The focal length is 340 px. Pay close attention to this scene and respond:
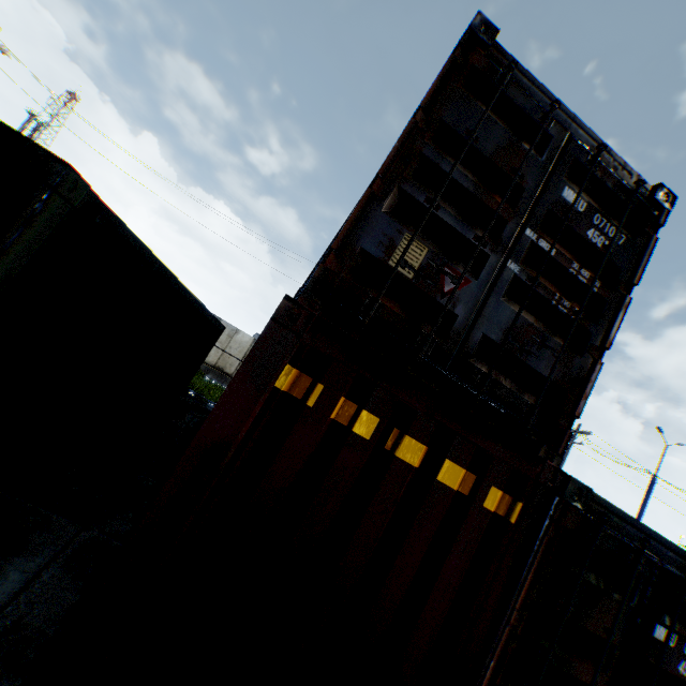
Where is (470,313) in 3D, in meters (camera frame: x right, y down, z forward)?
(1.05, -0.24, 2.84)

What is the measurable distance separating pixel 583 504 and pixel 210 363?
21732 millimetres

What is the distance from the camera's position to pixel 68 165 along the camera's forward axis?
2.12 m

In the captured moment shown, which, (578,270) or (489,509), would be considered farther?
(578,270)

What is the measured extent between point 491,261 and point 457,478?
179cm

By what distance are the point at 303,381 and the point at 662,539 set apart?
3.52 m

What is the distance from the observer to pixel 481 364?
2869 millimetres

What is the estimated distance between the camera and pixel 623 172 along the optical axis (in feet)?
11.0

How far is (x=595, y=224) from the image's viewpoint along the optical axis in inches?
127

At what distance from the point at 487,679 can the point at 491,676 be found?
37 mm

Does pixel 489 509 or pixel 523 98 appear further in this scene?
pixel 523 98

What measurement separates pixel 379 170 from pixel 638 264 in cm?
268

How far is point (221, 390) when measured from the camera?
17.9 metres

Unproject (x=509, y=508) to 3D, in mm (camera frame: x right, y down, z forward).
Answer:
(1272, 1264, 2617)

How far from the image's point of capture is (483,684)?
8.08ft

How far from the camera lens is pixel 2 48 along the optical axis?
16.5 m

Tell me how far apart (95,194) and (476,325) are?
3115mm

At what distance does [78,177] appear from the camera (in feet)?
7.38

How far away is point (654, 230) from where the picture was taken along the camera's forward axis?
3352 millimetres

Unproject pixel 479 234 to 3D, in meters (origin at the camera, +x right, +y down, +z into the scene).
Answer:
(1.15, -0.92, 2.90)

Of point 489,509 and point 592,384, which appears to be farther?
point 592,384
